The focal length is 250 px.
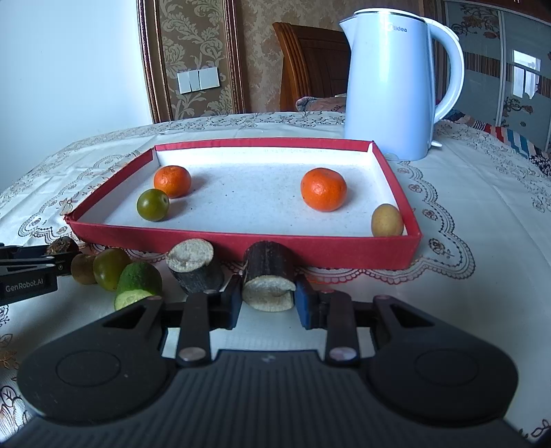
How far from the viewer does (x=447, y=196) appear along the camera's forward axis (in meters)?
0.25

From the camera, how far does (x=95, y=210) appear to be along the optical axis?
9.85 inches

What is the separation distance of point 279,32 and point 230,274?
4.059ft

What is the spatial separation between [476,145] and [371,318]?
22.21 inches

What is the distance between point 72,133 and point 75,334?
44.63 inches

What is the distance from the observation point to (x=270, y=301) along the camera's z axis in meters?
0.14

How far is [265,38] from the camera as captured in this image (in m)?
1.02

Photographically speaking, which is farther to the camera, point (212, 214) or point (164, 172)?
point (164, 172)

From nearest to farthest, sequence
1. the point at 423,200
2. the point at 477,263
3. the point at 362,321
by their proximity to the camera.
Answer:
the point at 362,321 < the point at 477,263 < the point at 423,200

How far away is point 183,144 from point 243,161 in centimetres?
9.4

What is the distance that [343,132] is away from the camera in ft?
1.47

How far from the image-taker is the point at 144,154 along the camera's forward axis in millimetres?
335

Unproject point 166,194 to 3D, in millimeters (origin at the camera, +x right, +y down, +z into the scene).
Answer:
(-112, -26, 272)

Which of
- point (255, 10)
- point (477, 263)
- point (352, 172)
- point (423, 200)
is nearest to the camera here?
point (477, 263)

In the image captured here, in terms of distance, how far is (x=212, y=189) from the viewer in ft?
0.96

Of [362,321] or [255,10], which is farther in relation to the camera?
[255,10]

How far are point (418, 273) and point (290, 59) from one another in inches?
46.02

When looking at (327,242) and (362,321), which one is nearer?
(362,321)

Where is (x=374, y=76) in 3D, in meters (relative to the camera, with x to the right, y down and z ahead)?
(0.156, -0.204, 0.307)

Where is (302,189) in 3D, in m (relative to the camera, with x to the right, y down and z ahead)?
(0.032, -0.026, 0.232)

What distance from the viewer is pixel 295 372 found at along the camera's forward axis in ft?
0.16

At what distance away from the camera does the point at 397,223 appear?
0.18 meters

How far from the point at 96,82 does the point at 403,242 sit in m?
1.11
